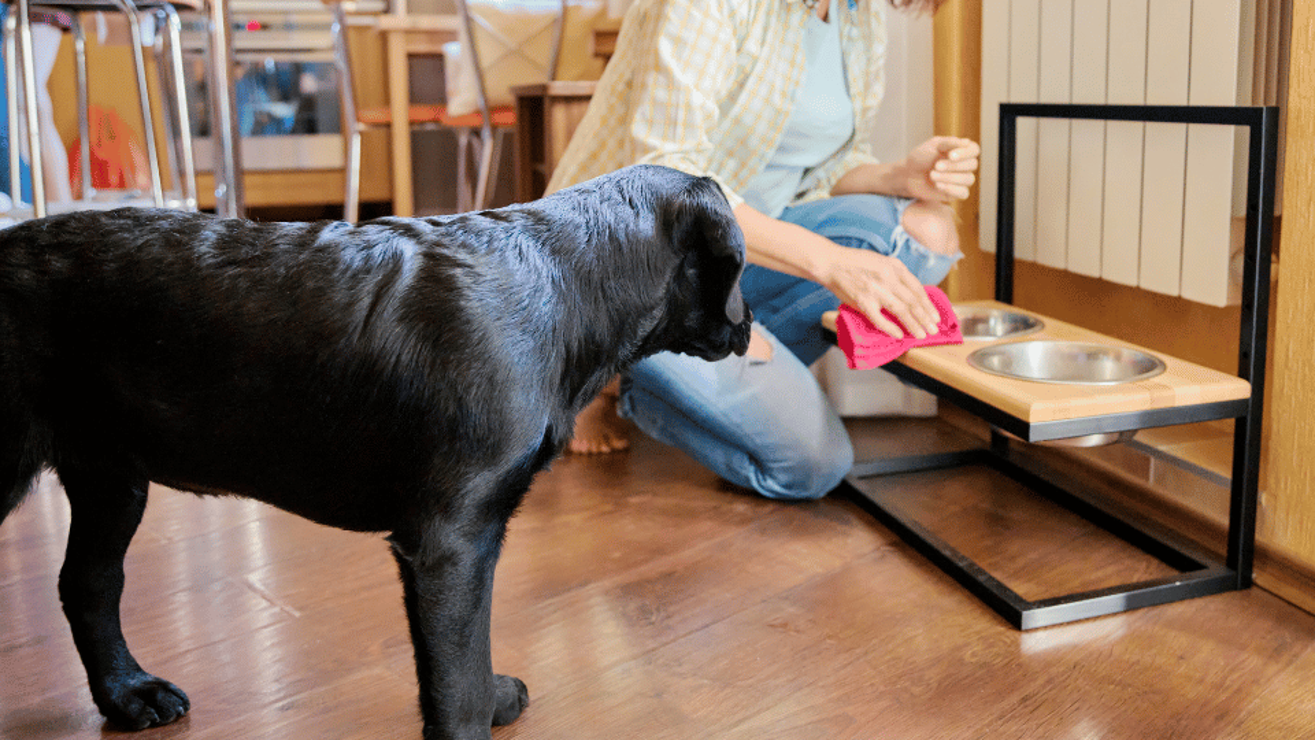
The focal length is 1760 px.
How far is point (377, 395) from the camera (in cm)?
142.8
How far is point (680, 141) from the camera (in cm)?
199.0
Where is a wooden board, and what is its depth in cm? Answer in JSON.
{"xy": [1071, 396], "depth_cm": 175.4}
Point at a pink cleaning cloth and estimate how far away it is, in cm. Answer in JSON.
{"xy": [882, 343], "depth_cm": 195.1}
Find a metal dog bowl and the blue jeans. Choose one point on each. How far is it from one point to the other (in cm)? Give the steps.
Metal dog bowl: at (1067, 362), depth ≈ 198.0 cm
Blue jeans: at (780, 389), depth ≈ 213.6 cm
Gap across the image ≈ 31.4 cm
Depth gap = 213.6 - 198.0 = 15.6 cm
Distance = √(gap across the image² + depth gap²) = √(31.4² + 15.6²) = 35.1 cm
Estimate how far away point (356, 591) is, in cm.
188.1
